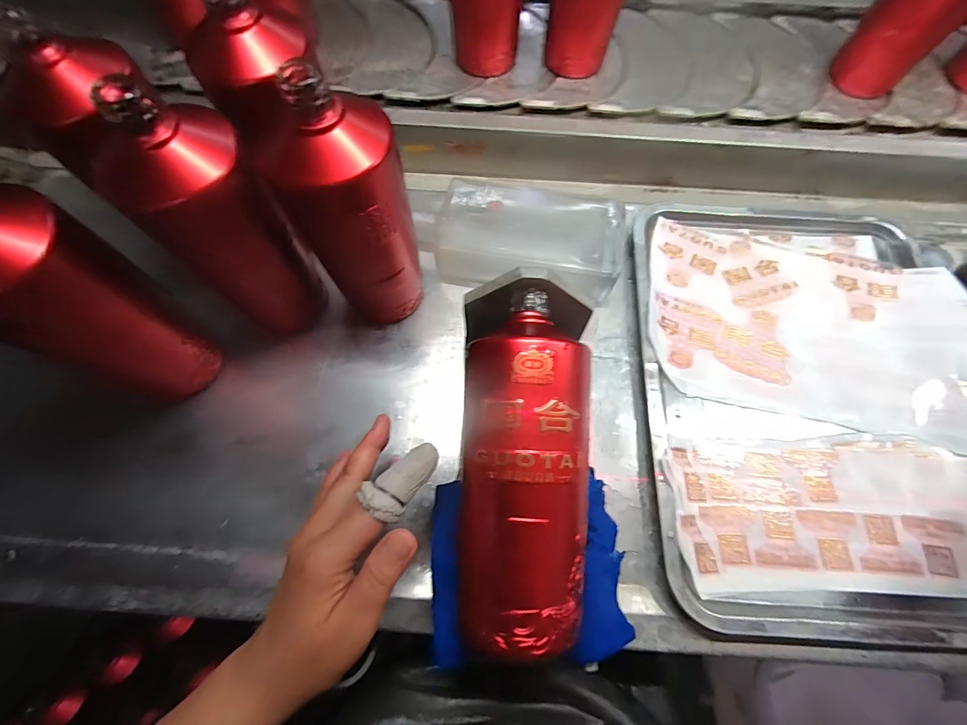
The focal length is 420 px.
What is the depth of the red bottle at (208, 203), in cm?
31.9
